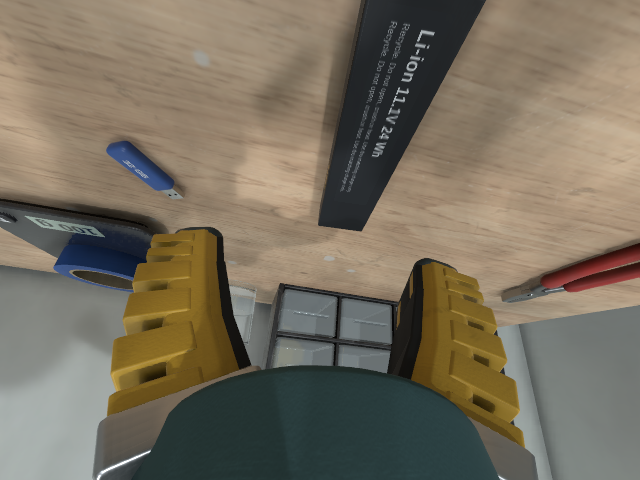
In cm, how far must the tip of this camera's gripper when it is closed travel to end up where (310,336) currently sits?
32.2

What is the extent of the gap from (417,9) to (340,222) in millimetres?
137

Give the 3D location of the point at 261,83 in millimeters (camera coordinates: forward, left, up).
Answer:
(134, 29, 77)

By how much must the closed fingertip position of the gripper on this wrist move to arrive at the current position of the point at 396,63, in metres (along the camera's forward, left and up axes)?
(-0.017, -0.029, 0.083)

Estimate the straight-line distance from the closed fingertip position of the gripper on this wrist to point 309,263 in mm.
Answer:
231

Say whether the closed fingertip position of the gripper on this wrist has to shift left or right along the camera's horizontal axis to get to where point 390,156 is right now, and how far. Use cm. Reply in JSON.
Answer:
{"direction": "right", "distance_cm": 3.8}

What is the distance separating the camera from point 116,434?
44 mm

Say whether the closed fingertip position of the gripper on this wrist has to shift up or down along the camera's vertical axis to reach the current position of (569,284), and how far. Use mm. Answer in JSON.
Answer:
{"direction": "down", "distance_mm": 31}

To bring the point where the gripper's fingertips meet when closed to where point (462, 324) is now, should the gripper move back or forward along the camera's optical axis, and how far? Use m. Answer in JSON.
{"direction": "back", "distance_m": 0.034}

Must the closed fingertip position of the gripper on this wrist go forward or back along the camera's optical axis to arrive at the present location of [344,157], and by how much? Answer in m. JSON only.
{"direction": "forward", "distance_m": 0.029}

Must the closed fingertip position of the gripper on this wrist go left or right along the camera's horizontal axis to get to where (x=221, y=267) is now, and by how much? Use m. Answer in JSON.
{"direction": "left", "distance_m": 0.032}

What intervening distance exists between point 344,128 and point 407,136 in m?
0.03

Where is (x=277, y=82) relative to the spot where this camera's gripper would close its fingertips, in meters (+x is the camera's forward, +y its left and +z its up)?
(0.016, 0.019, 0.095)

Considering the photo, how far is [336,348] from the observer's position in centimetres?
41.5

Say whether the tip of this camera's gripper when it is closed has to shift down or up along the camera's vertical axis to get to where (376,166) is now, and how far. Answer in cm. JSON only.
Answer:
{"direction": "up", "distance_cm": 5.9}

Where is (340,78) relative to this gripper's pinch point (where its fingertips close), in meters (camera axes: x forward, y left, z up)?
(0.011, -0.011, 0.094)

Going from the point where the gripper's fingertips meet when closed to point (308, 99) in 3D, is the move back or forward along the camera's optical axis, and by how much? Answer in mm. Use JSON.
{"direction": "forward", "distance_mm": 22}

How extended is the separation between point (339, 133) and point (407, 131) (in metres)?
0.03

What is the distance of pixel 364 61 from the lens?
101mm

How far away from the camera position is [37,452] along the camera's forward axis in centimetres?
42.7
